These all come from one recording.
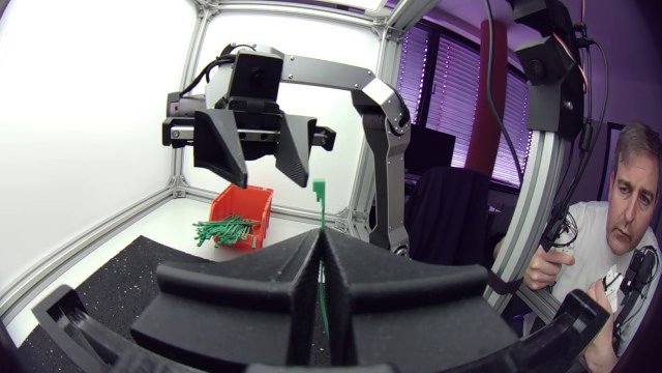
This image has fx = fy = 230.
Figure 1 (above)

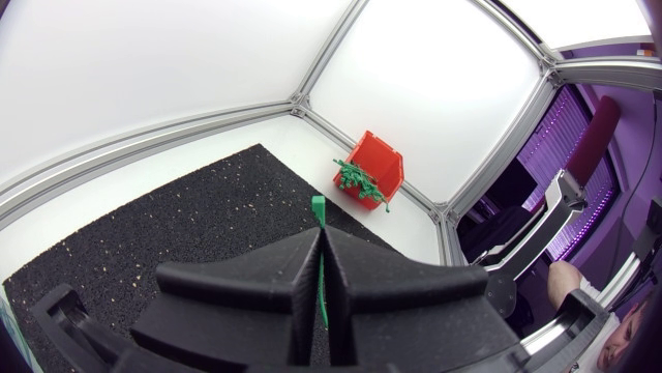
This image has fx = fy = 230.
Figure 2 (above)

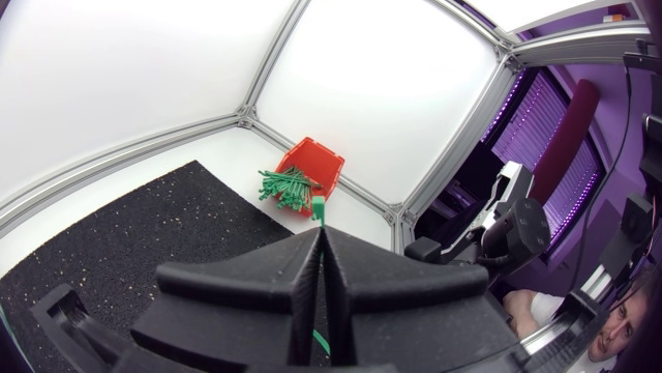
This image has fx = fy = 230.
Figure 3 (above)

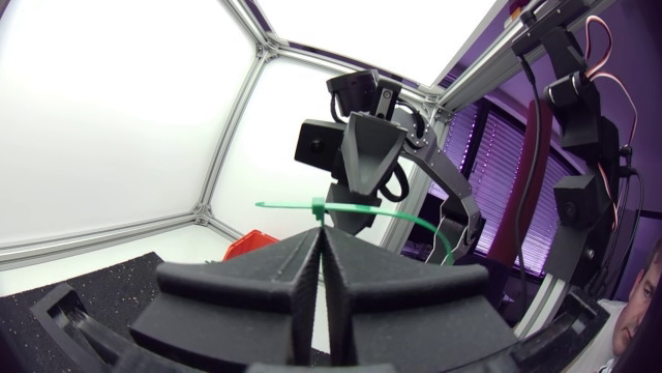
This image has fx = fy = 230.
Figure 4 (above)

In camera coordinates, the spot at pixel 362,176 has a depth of 15 centimetres.
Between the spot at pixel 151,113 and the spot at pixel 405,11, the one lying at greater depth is the spot at pixel 151,113.
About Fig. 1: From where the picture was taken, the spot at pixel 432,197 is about 98 centimetres away.
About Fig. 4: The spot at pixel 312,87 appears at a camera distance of 85 centimetres.
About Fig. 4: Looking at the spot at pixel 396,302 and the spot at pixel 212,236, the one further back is the spot at pixel 212,236.
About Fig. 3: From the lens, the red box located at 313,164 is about 74 centimetres away.
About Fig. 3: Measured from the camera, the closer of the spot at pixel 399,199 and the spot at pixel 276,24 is the spot at pixel 276,24.
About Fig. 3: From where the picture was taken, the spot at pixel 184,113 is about 57 centimetres away.
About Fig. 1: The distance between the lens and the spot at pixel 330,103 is 81 centimetres.
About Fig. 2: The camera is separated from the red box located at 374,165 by 74 centimetres.
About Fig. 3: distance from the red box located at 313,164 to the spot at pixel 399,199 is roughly 36 centimetres
